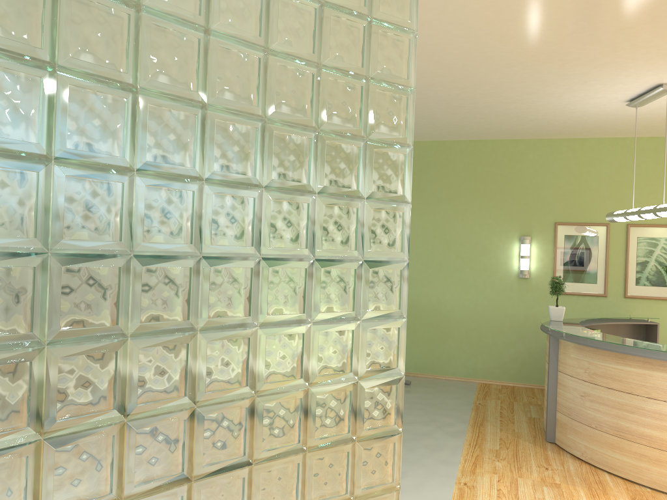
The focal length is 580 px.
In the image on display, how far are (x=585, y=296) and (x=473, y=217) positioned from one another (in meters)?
1.87

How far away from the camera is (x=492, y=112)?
6.72 metres

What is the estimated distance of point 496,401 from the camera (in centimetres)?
728

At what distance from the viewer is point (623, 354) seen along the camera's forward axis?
16.0ft

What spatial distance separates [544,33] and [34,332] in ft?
13.7

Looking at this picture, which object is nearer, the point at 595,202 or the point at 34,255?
the point at 34,255

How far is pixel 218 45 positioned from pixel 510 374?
757cm

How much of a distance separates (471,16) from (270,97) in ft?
9.49

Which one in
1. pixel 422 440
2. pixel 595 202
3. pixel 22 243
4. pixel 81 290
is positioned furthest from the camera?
pixel 595 202

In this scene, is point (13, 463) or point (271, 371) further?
point (271, 371)

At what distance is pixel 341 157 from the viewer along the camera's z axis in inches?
73.0

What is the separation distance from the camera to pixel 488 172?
8307mm

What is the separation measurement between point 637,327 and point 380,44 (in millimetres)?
6848

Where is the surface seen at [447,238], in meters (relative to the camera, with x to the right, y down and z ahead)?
(1.67, -0.17, 8.46)

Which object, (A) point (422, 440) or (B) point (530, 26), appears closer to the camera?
(B) point (530, 26)

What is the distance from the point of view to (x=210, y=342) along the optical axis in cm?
157

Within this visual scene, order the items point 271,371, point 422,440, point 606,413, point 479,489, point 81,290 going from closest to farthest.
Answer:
point 81,290
point 271,371
point 479,489
point 606,413
point 422,440

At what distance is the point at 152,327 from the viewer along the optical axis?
56.5 inches

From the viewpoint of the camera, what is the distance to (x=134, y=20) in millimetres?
1380

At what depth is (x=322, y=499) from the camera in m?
1.84

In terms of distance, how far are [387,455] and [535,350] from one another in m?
6.70

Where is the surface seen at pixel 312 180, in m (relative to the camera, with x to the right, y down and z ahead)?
(-0.07, -0.21, 1.78)

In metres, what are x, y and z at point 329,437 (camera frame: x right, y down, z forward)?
(-0.01, 0.60, 1.84)
